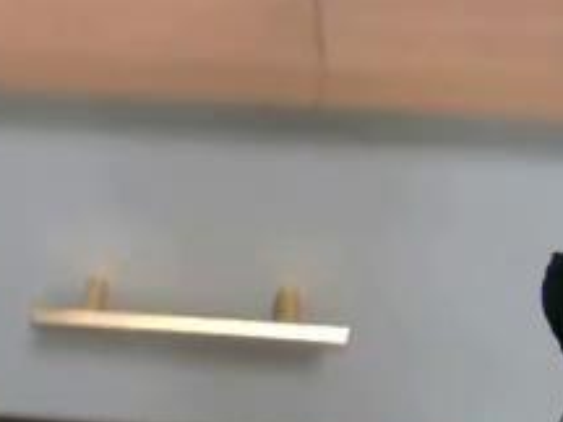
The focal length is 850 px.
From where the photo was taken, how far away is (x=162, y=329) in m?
0.381

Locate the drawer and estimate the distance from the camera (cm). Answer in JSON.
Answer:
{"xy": [191, 324], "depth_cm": 38.3}

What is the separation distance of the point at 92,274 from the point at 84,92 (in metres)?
0.108

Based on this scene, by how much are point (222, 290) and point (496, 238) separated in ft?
0.402

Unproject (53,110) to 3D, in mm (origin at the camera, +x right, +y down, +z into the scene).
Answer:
(-91, -40, 331)

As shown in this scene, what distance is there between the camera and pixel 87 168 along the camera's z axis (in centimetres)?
35.0

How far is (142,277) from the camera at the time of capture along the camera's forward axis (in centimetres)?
39.0

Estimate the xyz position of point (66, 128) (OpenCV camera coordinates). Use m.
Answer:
(-0.087, -0.033, 0.337)

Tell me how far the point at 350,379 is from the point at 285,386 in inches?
1.32

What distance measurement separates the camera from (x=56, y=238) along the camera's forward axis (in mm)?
374

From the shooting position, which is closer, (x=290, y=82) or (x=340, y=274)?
(x=290, y=82)

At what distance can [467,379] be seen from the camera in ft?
1.434

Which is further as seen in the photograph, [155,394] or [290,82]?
[155,394]

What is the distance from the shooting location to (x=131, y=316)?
1.254 ft

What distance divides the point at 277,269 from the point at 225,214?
0.129 ft

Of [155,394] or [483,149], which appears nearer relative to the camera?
[483,149]

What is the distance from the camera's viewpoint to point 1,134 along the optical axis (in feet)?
1.109

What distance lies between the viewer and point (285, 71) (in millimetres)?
313
